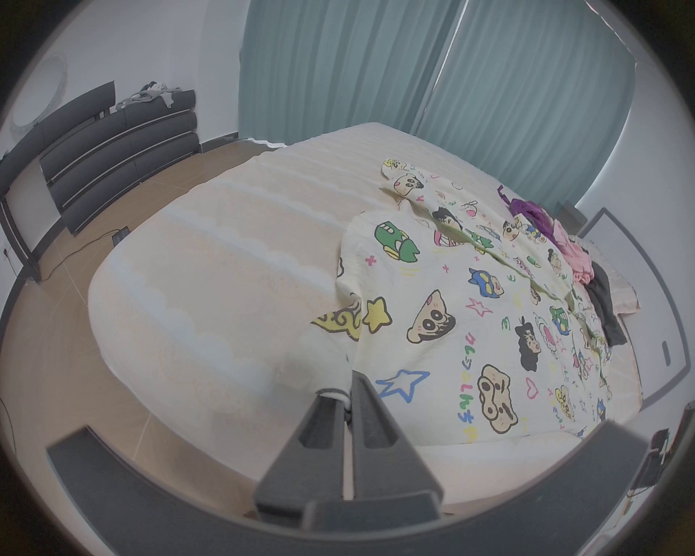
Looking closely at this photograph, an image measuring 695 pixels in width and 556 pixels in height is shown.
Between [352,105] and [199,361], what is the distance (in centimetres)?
175.4

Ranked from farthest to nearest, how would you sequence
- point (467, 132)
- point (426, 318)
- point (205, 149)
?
1. point (205, 149)
2. point (467, 132)
3. point (426, 318)

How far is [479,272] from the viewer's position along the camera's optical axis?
0.550 ft

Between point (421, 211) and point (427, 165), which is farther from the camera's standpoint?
point (427, 165)

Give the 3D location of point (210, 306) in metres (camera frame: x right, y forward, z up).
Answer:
(-0.085, 0.101, -0.018)

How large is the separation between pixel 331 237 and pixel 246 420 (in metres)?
0.148

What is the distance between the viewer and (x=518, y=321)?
13.6 cm

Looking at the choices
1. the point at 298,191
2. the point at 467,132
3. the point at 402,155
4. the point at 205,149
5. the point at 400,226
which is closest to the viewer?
the point at 400,226

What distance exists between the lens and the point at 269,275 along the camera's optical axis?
12.6 cm

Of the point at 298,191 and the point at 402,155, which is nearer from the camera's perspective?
the point at 298,191

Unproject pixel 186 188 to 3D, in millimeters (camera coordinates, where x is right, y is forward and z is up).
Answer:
(-959, 843, 538)

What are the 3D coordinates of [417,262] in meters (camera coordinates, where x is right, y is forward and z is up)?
(0.058, 0.149, 0.013)

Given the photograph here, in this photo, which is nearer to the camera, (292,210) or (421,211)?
(292,210)

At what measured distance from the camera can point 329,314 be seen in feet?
0.365

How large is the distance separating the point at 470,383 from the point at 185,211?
0.277m

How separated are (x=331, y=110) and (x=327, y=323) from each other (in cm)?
177.7

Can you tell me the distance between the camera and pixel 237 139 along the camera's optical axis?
4.928ft

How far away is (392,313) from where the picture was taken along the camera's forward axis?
0.114 m

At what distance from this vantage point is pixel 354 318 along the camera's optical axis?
10.7 cm

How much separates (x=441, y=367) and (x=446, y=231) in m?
0.163

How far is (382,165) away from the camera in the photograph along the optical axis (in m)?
0.359

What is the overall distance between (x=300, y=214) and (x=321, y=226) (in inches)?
1.09

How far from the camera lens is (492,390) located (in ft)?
0.306
